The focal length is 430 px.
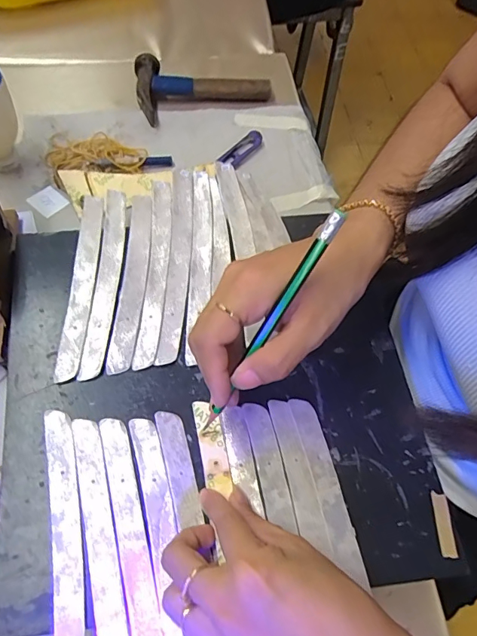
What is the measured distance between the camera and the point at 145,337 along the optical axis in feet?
1.080

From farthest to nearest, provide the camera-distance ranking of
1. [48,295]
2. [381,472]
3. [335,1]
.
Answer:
[335,1]
[48,295]
[381,472]

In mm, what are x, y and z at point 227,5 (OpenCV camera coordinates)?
(-20, -468, 703)

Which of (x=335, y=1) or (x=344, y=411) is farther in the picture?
(x=335, y=1)

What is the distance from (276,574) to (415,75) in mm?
2127

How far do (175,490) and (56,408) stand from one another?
10.5 centimetres

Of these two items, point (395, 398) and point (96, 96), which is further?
point (96, 96)

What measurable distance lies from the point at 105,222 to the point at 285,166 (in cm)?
22.6

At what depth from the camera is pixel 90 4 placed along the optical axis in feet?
2.041

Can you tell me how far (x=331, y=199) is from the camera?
0.485m

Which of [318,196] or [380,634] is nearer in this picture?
[380,634]

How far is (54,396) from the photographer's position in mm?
301

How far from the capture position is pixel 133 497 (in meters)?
0.272

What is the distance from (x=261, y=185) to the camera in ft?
1.590

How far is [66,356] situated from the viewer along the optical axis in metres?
0.314

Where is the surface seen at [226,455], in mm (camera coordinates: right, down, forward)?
(-9, 97, 292)

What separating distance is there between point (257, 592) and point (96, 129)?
48.7 cm

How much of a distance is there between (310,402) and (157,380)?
11.5cm

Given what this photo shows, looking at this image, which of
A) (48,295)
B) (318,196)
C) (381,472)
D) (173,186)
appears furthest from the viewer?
(318,196)

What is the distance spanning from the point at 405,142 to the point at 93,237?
0.835 ft

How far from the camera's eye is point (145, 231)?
14.97 inches

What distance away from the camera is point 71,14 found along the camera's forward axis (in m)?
0.608

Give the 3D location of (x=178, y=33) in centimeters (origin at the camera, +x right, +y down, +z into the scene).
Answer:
(-8.4, -37.9, 61.6)
